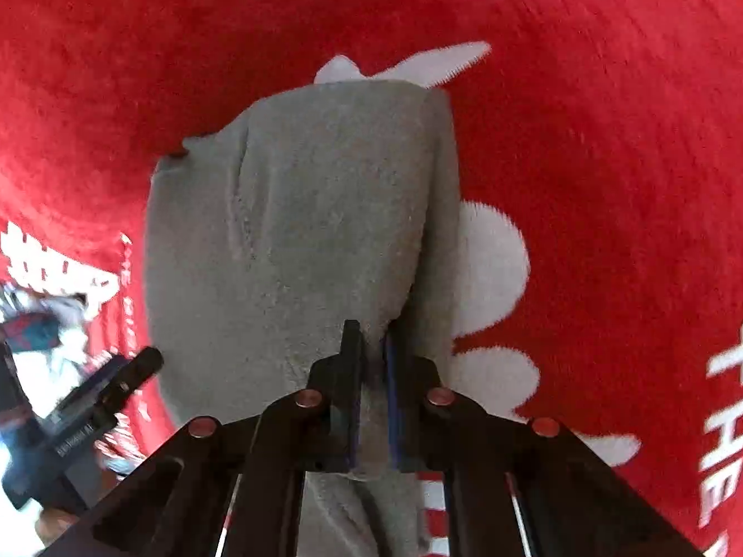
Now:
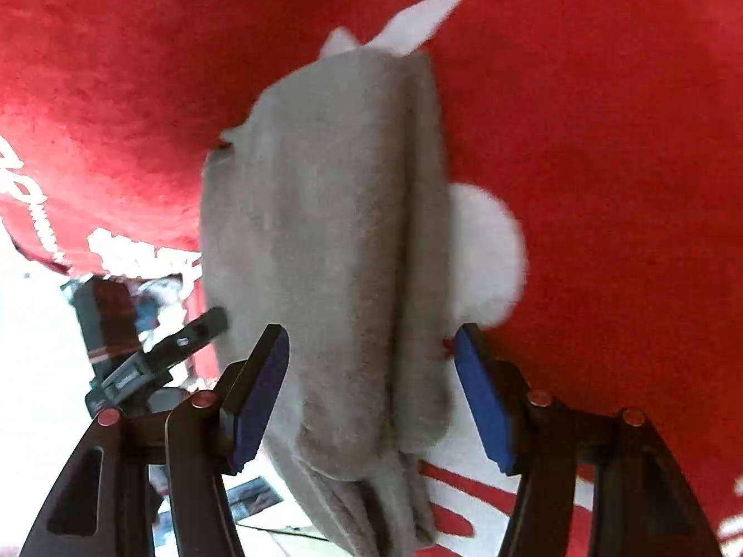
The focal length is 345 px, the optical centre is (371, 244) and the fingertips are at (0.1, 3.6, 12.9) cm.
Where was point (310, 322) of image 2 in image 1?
[326, 321]
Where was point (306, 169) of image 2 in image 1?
[321, 175]
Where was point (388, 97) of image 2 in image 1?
[423, 121]
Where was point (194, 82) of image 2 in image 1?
[188, 77]
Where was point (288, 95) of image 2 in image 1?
[294, 108]
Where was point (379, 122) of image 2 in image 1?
[414, 140]
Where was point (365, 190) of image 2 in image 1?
[399, 196]
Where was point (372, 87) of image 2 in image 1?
[408, 111]
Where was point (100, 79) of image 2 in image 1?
[95, 44]
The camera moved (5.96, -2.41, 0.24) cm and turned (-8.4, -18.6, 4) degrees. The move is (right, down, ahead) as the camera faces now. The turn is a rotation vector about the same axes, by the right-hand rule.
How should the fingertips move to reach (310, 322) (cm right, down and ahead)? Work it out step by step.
In image 1: (326, 321)
Lens distortion: small
Corrected for the turn = (326, 321) rotated by (8.4, 18.6, -4) degrees = (443, 268)
Shift in x = 443 − 310 = 133 px
Pixels from centre = 443 − 371 = 72 px
Depth = (focal length × move right − pixels from centre × move ahead) / shift = (345 × 5.96 − 72 × 0.24) / 133 = (2056.2 − 17.28) / 133 = 2038.92 / 133 = 15.3 cm
Right of the camera ≈ -2.8 cm
Down from the camera ≈ 3.6 cm
Offset = (right, down, depth) − fingertips = (-2.8, 3.6, 15.3) − (0.1, 3.6, 12.9) = (-2.9, 0.0, 2.4) cm
Is that point where the fingertips would close? no
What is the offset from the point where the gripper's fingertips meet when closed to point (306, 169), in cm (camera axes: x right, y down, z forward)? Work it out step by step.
In image 1: (321, 175)
Lens distortion: small
Corrected for the turn = (321, 175) rotated by (8.4, 18.6, -4) degrees = (428, 120)
Shift in x = 428 − 306 = 122 px
Pixels from centre = 428 − 371 = 57 px
Depth = (focal length × move right − pixels from centre × move ahead) / shift = (345 × 5.96 − 57 × 0.24) / 122 = (2056.2 − 13.68) / 122 = 2042.52 / 122 = 16.7 cm
Right of the camera ≈ -3.3 cm
Down from the camera ≈ -3.8 cm
Offset = (right, down, depth) − fingertips = (-3.3, -3.8, 16.7) − (0.1, 3.6, 12.9) = (-3.4, -7.4, 3.8) cm
Is that point where the fingertips would close? no
